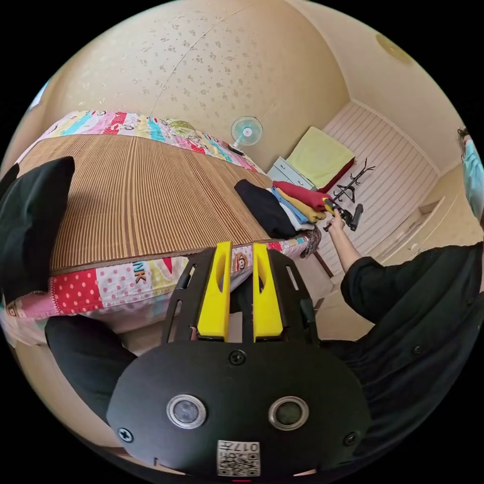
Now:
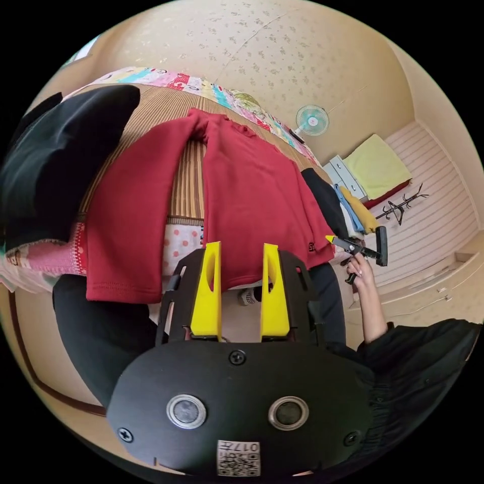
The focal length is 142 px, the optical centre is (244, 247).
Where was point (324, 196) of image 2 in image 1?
[260, 202]
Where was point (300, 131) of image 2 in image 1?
[237, 144]
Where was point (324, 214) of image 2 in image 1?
[261, 218]
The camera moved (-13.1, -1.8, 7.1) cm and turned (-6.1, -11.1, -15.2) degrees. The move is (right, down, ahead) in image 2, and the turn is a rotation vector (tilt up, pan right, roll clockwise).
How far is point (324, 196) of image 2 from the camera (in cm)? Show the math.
Match in image 1: (260, 202)
Lens distortion: too large to triangulate
Depth: about 72.1 cm
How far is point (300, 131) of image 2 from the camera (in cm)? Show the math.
Match in image 1: (237, 144)
Lens distortion: too large to triangulate
Depth: about 154.2 cm
